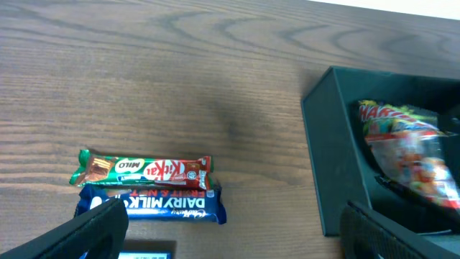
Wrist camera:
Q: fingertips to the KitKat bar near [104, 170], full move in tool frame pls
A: 126 mm left; 66 mm down; 118 mm forward.
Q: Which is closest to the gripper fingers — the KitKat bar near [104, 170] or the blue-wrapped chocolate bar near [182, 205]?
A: The blue-wrapped chocolate bar.
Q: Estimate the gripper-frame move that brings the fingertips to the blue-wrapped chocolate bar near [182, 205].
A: 48 mm left; 98 mm down; 104 mm forward.
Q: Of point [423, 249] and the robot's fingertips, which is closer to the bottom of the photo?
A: Point [423, 249].
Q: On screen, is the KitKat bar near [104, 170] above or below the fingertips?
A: Above.
